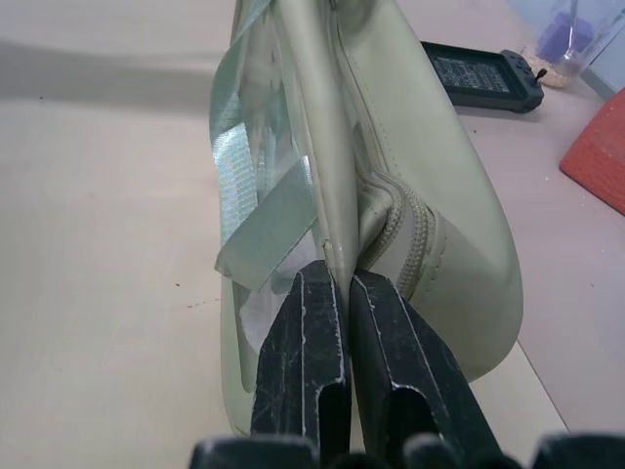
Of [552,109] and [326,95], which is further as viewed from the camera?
[552,109]

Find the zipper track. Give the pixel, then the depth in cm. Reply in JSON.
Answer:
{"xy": [418, 238], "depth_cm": 10.2}

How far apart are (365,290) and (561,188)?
42.4 centimetres

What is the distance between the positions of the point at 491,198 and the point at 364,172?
0.043 metres

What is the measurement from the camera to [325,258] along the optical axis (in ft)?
0.295

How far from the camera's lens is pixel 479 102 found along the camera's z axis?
1.498 ft

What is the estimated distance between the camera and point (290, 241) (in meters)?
0.118

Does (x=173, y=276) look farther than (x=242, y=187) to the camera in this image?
Yes

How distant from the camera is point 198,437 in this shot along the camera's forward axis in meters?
0.196

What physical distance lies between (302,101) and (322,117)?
0.45 inches

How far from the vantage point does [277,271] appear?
13.1 centimetres

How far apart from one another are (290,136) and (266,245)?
38mm

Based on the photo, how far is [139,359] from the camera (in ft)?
0.693

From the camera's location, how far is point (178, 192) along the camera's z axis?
0.284 meters

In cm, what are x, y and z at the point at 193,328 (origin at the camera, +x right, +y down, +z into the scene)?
(-6.8, 5.6, 22.9)

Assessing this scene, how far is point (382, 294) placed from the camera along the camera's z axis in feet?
0.253

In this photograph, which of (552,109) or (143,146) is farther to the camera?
(552,109)

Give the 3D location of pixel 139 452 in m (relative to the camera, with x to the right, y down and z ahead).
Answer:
(-0.083, 0.107, 0.186)
